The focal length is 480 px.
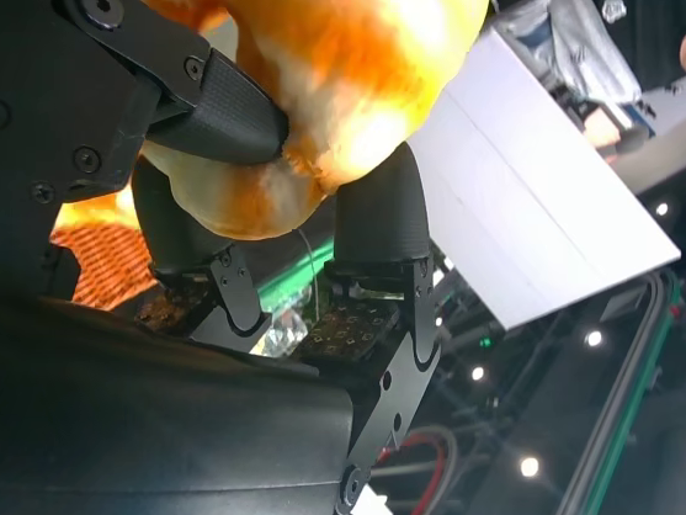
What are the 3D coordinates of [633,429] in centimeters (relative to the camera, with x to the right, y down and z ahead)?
(198.6, 117.6, 316.2)

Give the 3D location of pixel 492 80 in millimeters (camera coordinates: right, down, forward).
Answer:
(711, -843, 2273)

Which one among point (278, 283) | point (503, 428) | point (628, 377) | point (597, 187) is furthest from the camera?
point (503, 428)

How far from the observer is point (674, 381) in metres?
3.313

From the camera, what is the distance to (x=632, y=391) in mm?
3284

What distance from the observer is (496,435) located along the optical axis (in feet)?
14.229

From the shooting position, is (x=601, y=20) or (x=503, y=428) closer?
(x=601, y=20)

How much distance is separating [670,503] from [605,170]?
188.8 centimetres

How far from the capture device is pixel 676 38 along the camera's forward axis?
2.565 feet

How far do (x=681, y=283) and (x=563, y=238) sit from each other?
8.950 feet

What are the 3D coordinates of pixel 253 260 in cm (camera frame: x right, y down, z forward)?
(-18.9, 0.7, 101.5)

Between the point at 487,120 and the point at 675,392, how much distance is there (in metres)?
2.382

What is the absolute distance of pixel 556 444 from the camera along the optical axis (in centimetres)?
359.8

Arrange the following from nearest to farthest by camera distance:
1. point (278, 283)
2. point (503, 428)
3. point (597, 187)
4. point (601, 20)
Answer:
1. point (601, 20)
2. point (278, 283)
3. point (597, 187)
4. point (503, 428)

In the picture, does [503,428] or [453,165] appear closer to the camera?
[453,165]

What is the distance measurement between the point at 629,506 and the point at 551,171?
2.031 meters

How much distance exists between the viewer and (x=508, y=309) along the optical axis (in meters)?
2.851

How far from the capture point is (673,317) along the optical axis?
383.8 centimetres

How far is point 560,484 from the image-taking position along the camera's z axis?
10.585 ft

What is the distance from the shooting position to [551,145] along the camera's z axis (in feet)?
7.415

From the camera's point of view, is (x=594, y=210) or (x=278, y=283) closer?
(x=278, y=283)

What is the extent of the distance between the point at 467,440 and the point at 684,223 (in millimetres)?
3173

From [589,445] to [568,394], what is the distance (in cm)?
100.7
